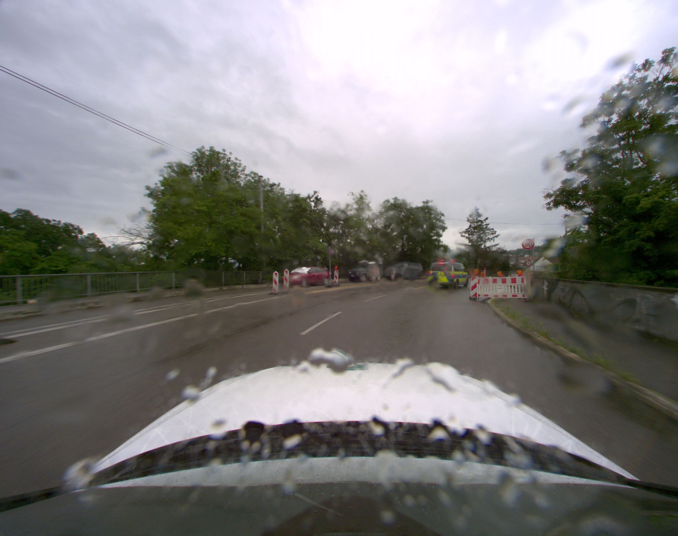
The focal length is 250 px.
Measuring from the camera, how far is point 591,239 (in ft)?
53.5

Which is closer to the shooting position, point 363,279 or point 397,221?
point 363,279

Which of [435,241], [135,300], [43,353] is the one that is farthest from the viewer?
[435,241]

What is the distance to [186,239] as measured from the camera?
14.7 meters

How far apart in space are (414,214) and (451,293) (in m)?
19.2

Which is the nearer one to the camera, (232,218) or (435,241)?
(232,218)

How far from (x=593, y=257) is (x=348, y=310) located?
1867 centimetres

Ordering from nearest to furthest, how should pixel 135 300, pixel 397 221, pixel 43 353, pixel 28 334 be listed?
pixel 43 353, pixel 28 334, pixel 135 300, pixel 397 221

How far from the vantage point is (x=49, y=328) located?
625 centimetres

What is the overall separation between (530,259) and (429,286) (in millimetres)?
7212

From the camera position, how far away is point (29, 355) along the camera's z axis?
4297mm

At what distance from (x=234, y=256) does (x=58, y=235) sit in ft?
142

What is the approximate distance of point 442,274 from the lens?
18.2 m

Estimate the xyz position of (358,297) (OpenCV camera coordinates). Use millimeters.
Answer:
(767, 1568, 13200)

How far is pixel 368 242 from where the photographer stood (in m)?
29.1

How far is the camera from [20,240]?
36.6m

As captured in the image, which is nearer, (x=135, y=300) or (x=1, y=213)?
(x=135, y=300)

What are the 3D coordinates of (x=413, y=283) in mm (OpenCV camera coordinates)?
(6451, 1568, 23523)

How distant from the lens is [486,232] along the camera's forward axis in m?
44.9

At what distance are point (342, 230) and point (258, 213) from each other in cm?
1515

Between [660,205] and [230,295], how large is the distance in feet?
65.9

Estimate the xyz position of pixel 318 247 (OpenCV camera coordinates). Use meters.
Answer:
(-2.49, -1.79, 24.77)

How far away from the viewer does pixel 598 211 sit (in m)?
15.1
